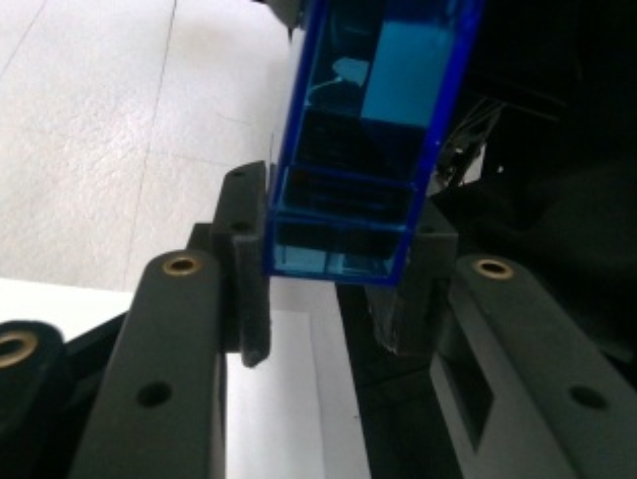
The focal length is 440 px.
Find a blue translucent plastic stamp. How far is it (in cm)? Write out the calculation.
Pixel: (380, 51)
Edge pixels: (286, 123), (438, 146)
Span in the image = √((438 − 286)² + (146 − 123)²) = 154 px
Real span ≈ 2.8 cm
Distance = focal length × real span / span in the image = 440 × 2.8 / 154 = 8.0 cm
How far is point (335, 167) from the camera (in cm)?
8.3
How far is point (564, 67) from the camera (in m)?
0.32
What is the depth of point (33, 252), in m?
0.20
